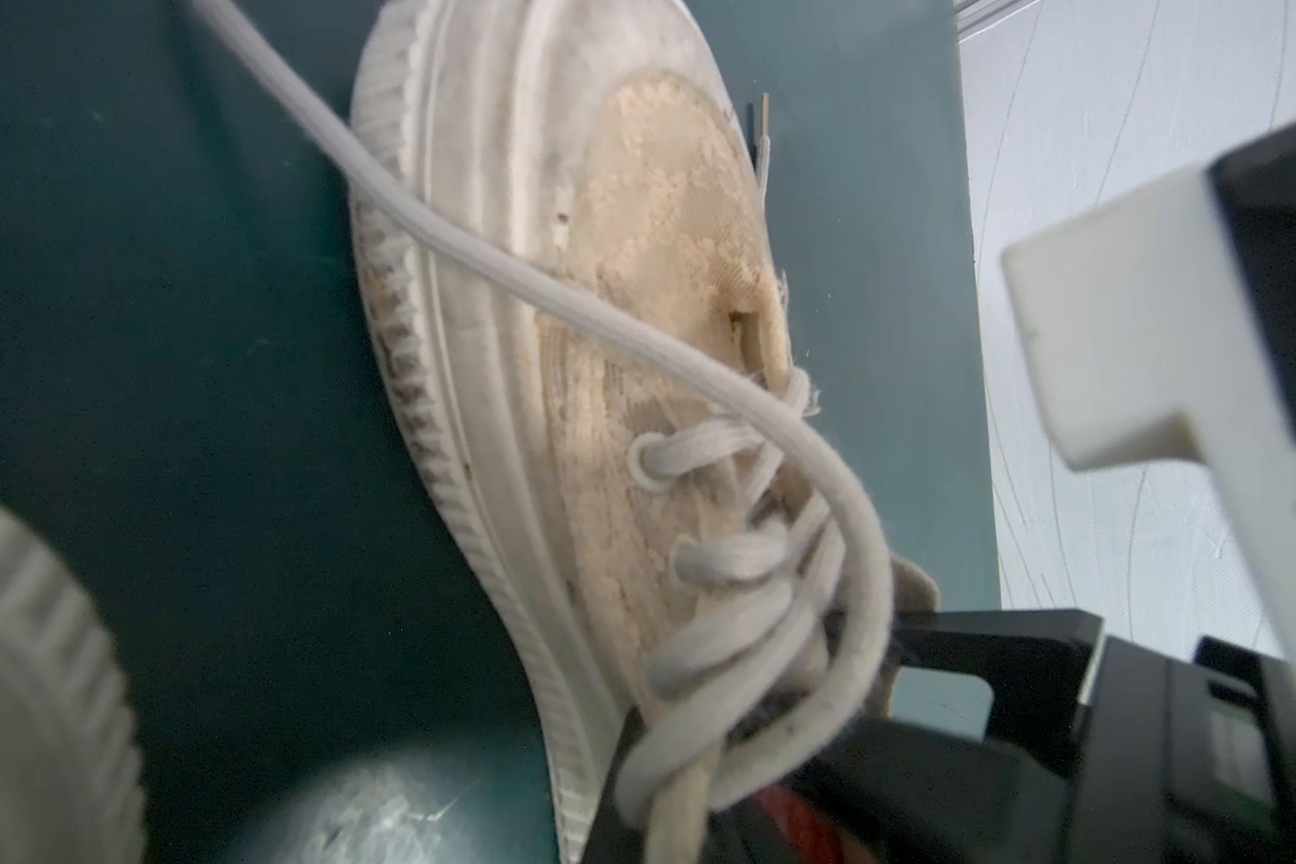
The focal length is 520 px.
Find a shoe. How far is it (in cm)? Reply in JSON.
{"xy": [546, 162], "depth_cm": 8.3}
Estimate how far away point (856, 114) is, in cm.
28.0
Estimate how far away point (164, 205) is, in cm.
7.9
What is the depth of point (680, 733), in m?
0.072
